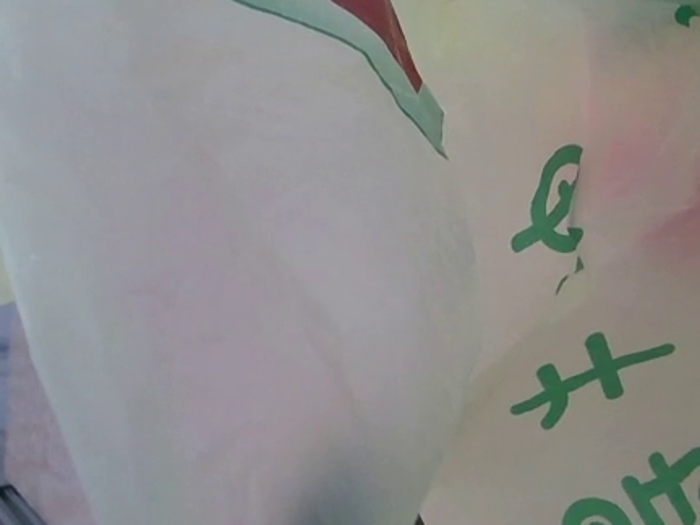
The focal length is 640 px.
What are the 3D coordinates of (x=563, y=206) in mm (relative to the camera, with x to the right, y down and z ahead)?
(78, -20, 233)

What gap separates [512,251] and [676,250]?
59 millimetres

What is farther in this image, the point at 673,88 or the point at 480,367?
the point at 480,367

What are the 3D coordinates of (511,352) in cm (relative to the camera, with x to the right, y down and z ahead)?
(6.2, 3.5, 24.6)

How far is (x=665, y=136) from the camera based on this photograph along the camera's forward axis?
20.9cm

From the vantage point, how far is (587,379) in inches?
8.83

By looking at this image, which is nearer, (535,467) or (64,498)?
(535,467)

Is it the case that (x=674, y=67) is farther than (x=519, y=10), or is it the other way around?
(x=519, y=10)

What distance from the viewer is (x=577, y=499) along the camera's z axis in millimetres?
224

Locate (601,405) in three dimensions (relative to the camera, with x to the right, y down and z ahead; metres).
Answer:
(0.087, 0.050, 0.220)

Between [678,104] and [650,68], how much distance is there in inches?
0.65

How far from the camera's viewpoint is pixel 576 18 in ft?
0.761

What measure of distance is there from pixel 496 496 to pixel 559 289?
0.085 m

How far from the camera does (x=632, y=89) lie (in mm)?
217

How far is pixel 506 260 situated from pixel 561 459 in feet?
0.249

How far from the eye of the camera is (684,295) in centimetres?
20.4

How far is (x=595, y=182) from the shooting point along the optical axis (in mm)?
225

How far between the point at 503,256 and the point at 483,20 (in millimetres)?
95

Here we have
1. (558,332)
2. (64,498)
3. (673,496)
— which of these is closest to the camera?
(673,496)

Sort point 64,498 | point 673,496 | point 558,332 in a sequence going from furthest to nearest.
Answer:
1. point 64,498
2. point 558,332
3. point 673,496

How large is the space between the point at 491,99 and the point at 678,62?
6.8cm

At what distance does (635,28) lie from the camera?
217 mm

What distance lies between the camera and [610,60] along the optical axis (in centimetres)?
22.3
